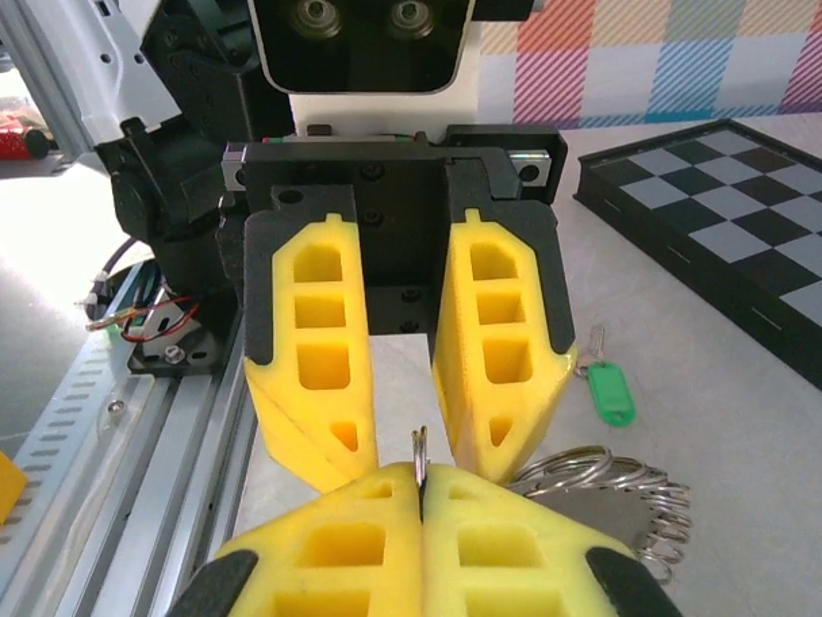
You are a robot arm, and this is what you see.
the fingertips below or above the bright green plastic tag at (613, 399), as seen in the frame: Below.
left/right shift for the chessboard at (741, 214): 251 mm right.
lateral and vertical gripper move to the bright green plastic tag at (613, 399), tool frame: 122 mm right, then 132 mm down.
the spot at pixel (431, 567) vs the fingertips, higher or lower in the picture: Lower.
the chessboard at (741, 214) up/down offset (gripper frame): 52 mm down.
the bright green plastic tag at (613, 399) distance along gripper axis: 199 mm.
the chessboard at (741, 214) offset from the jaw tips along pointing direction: 327 mm.
